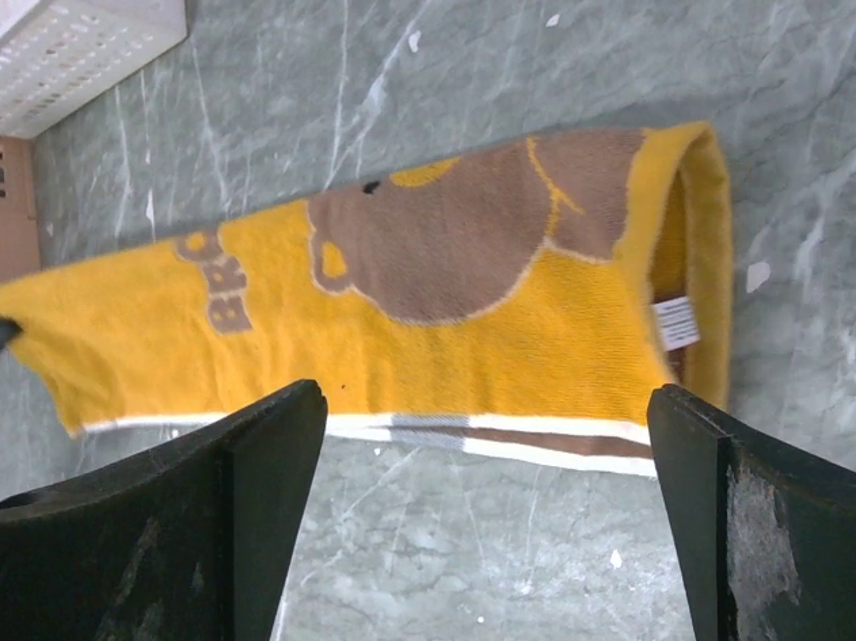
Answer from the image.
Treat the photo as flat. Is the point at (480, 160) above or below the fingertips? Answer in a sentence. The point at (480, 160) appears above the fingertips in the photo.
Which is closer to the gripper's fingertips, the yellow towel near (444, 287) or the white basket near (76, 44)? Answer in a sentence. It's the yellow towel that's closer.
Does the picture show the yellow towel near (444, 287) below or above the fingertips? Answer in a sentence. The yellow towel near (444, 287) appears above the fingertips in the picture.
